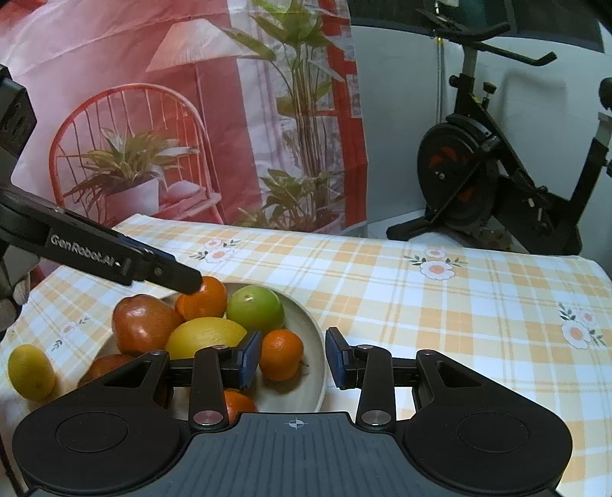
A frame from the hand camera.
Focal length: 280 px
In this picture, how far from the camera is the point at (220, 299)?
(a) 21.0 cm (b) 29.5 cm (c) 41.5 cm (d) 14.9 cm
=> a
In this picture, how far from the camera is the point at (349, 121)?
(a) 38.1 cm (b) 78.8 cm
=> b
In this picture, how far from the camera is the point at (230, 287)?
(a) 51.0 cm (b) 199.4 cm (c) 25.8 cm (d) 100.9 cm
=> c
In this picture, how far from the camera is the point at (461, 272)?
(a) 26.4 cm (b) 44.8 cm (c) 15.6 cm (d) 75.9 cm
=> a
